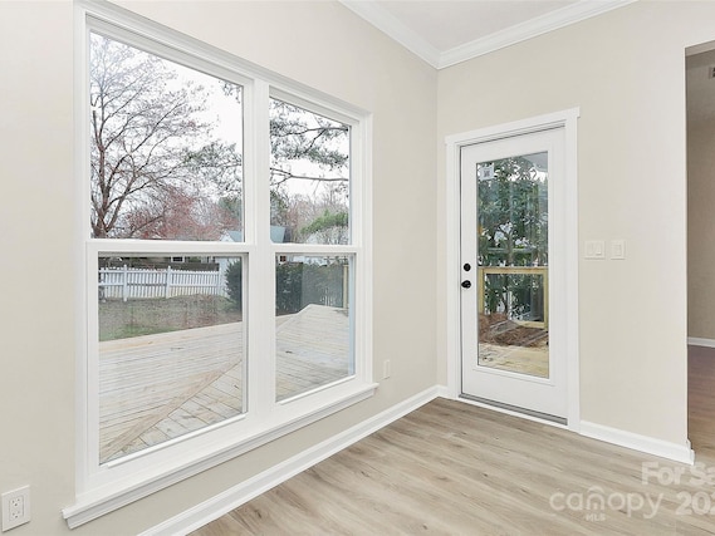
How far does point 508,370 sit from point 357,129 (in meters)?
2.02

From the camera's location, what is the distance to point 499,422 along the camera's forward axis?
276 cm

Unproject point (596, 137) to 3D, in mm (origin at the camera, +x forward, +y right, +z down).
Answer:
(2504, 1481, -810)

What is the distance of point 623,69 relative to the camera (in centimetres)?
240

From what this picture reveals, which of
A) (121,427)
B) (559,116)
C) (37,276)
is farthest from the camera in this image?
(559,116)

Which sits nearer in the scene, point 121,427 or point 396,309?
point 121,427

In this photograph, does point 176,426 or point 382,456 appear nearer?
point 176,426

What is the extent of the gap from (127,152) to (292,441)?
5.18 feet

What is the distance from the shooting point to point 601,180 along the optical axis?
2.49 m

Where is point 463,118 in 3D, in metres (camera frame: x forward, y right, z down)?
(3.10, 0.80, -1.14)

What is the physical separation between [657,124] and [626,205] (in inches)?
18.3

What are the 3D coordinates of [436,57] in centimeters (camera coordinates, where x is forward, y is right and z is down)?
(315, 61, -163)

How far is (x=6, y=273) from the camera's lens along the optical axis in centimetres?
133

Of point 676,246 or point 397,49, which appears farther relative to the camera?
point 397,49

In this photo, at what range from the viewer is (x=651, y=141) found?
7.57ft

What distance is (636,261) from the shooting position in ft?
7.77

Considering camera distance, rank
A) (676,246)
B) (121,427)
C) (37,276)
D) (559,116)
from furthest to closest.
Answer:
(559,116)
(676,246)
(121,427)
(37,276)

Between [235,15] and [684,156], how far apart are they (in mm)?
2417

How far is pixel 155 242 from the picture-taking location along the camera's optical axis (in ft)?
5.60

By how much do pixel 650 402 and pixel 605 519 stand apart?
915mm

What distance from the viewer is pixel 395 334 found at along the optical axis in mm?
2861

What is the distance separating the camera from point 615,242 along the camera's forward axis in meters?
2.44

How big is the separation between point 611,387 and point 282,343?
2004mm
